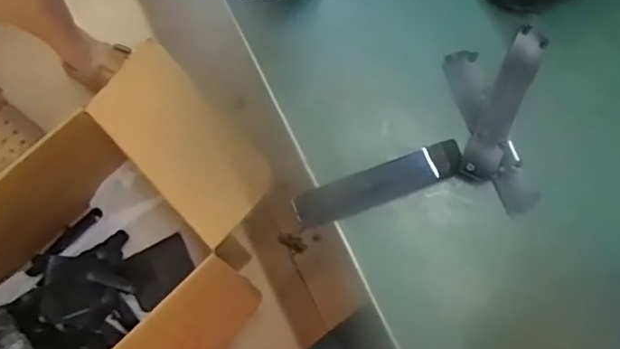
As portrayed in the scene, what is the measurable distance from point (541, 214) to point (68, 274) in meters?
0.967

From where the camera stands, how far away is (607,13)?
1.110 ft

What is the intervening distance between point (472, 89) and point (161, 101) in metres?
0.614

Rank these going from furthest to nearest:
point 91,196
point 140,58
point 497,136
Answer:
point 91,196 > point 140,58 > point 497,136

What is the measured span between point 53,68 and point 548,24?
1352 mm

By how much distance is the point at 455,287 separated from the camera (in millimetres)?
340

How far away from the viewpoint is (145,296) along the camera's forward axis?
1.075 m

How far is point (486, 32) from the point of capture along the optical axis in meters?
0.351

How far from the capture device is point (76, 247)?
1.128m

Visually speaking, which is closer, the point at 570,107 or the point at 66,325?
the point at 570,107

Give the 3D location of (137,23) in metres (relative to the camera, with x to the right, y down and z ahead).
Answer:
(-0.369, -0.333, 1.308)

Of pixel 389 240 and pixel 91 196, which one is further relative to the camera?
pixel 91 196

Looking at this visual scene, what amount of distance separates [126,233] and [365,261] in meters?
0.870

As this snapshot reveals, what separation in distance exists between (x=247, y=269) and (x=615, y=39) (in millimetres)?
863

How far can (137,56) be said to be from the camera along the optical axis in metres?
0.845

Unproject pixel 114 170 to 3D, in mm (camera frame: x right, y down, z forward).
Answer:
(-347, -9, 1099)

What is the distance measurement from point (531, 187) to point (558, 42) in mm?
91

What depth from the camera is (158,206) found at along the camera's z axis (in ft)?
3.670

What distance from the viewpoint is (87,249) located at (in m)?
1.128

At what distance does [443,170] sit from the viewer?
34.6 centimetres

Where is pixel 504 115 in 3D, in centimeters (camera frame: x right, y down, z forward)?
(11.8, -3.6, 33.4)

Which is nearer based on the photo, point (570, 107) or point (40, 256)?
point (570, 107)

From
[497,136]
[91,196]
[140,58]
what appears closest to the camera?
[497,136]
